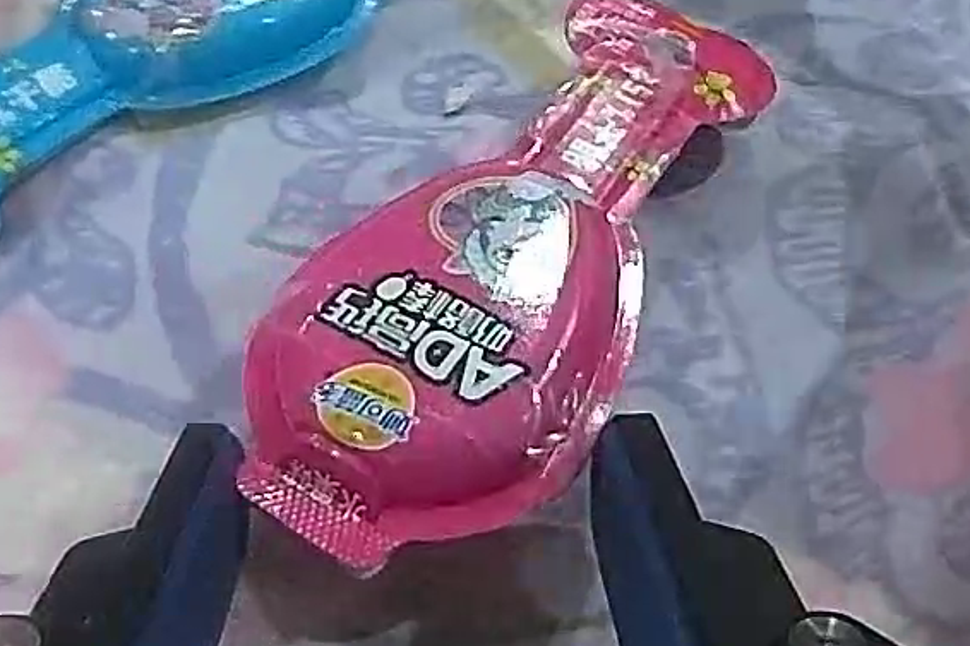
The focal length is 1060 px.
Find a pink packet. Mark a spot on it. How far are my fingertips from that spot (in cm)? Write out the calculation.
Where the fingertips would meet: at (408, 454), depth ≈ 13.1 cm
Pink packet: at (437, 364), depth ≈ 11.6 cm
Forward = object depth - fingertip depth = 11.6 - 13.1 = -1.5 cm
Right of the fingertips ≈ 0.3 cm
Down from the fingertips ≈ -1.4 cm
Total distance = √(forward² + right² + down²) = √((-1.5)² + 0.3² + (-1.4)²) = 2.1 cm
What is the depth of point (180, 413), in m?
0.14
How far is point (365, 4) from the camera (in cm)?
18.2
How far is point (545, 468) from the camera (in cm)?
11.3
